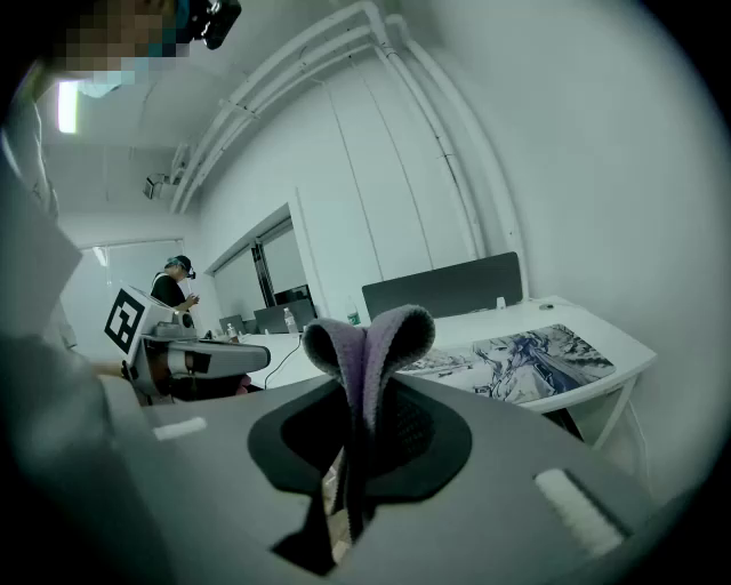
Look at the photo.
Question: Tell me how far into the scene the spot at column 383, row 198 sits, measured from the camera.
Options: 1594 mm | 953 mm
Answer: 953 mm

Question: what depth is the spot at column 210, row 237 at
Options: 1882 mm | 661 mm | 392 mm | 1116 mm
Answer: 1882 mm

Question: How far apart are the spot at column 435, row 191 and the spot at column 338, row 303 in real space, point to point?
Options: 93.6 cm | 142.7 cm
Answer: 93.6 cm

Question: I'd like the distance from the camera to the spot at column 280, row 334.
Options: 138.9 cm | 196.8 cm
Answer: 138.9 cm

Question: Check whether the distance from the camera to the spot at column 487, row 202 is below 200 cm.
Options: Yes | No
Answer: Yes

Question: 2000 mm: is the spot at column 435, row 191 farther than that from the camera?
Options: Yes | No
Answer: No

